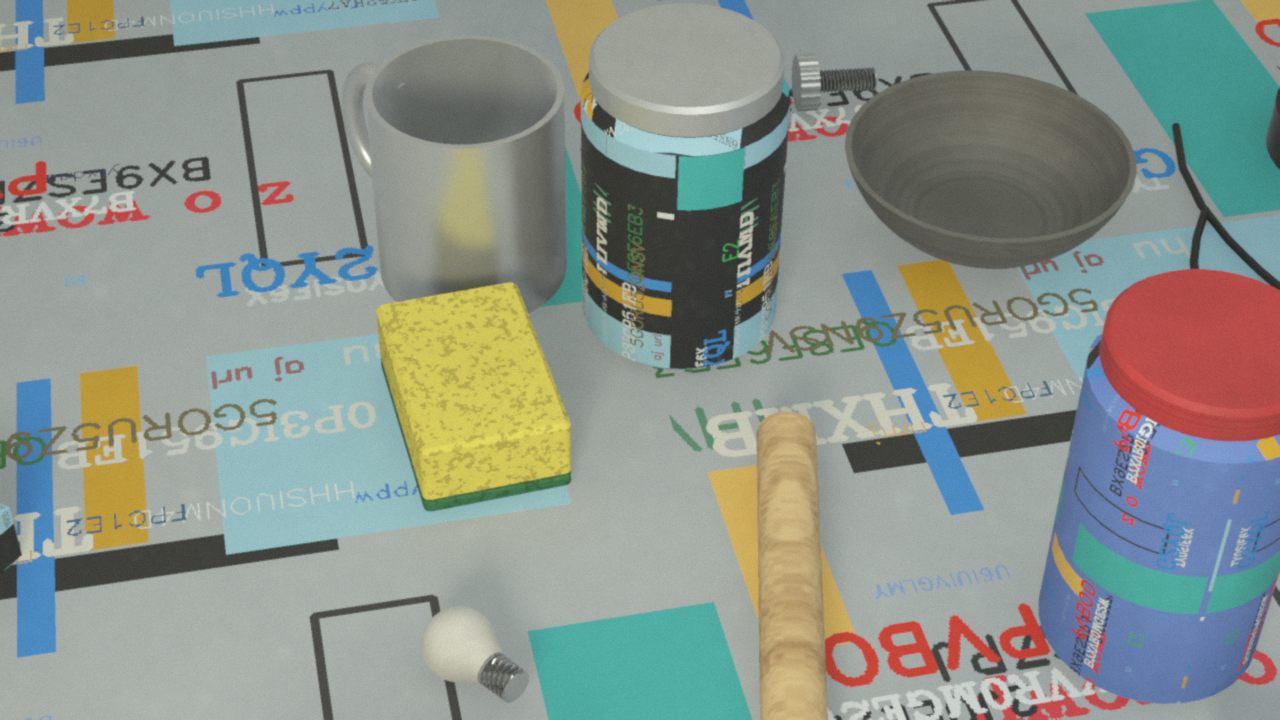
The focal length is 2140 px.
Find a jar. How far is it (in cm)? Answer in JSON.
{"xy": [1171, 491], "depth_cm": 73.3}
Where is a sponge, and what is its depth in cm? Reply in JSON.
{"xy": [473, 396], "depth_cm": 88.2}
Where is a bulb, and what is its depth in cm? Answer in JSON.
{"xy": [470, 653], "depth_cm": 79.6}
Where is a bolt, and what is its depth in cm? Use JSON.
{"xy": [824, 81], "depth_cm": 108.9}
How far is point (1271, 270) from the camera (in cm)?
100.6
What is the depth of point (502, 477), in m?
0.879
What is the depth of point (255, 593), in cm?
84.7
